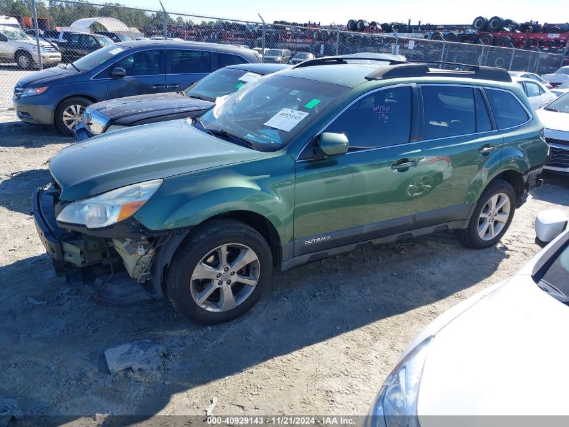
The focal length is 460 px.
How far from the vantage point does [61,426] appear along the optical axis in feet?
8.17

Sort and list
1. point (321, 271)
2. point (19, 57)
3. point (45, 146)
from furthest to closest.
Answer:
point (19, 57) > point (45, 146) > point (321, 271)

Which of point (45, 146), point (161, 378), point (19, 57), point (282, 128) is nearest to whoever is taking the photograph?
point (161, 378)

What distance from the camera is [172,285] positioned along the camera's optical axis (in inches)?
121

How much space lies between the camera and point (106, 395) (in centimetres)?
271

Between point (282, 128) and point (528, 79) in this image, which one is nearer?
point (282, 128)

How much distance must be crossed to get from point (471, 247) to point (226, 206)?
3096 millimetres

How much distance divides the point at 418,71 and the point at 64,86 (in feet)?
21.4

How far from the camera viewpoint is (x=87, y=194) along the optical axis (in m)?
3.00

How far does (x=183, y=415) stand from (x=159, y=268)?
940mm

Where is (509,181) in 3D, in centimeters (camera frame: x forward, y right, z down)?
(505, 248, -36)

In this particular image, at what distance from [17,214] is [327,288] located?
3.49 metres

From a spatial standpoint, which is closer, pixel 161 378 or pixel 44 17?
pixel 161 378

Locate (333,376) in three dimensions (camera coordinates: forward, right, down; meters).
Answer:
(3.01, 0.32, 1.07)

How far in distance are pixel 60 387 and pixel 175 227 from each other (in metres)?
1.17

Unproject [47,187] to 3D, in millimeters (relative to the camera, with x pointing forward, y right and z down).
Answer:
(3719, -1928, -214)

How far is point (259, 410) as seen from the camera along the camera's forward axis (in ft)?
8.89

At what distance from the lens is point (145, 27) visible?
18.8 metres

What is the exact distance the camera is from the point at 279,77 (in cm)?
441

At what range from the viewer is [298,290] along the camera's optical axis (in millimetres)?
3961

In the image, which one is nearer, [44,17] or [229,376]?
[229,376]

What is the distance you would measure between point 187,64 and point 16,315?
6.61 metres

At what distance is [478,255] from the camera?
16.2ft
